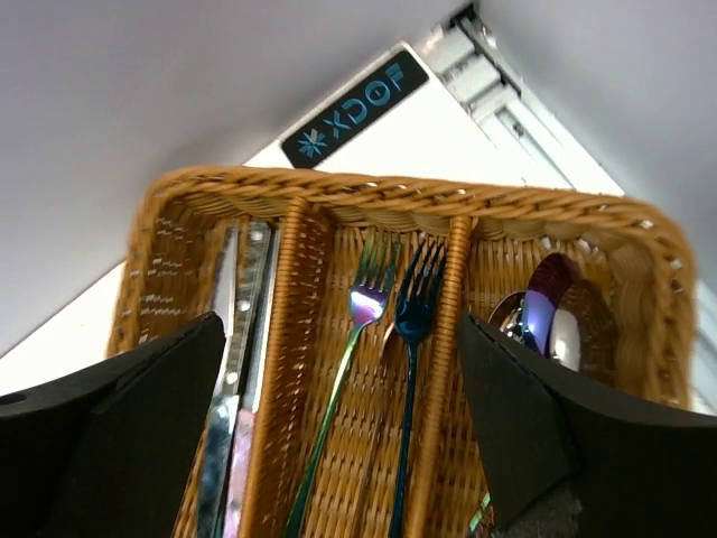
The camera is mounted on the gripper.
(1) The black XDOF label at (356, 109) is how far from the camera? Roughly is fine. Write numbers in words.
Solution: Thirty centimetres.
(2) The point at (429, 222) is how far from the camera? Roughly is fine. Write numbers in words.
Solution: Twenty-four centimetres.
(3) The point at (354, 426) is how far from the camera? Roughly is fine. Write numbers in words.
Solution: Twenty-seven centimetres.
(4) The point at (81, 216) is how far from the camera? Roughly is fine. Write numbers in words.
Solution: Twenty-eight centimetres.
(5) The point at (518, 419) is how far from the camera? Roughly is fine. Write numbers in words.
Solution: Ten centimetres.
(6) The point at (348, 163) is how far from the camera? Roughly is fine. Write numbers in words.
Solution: Thirty centimetres.
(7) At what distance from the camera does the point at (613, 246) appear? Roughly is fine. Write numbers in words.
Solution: Twenty-two centimetres.
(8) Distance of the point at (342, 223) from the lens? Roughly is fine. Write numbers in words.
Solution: Twenty-seven centimetres.
